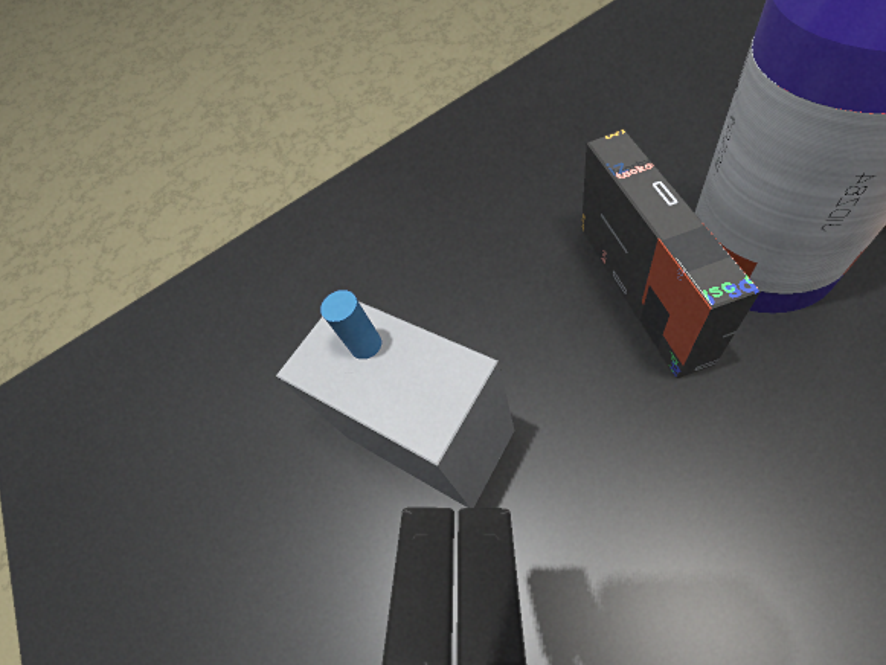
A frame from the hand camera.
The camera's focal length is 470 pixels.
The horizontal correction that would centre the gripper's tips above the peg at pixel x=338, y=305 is 7.5 cm.
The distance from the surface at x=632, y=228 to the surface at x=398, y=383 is 11.5 cm.
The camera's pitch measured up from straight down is 34 deg.
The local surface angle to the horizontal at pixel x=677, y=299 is 90 deg.
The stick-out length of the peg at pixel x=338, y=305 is 2.4 cm.
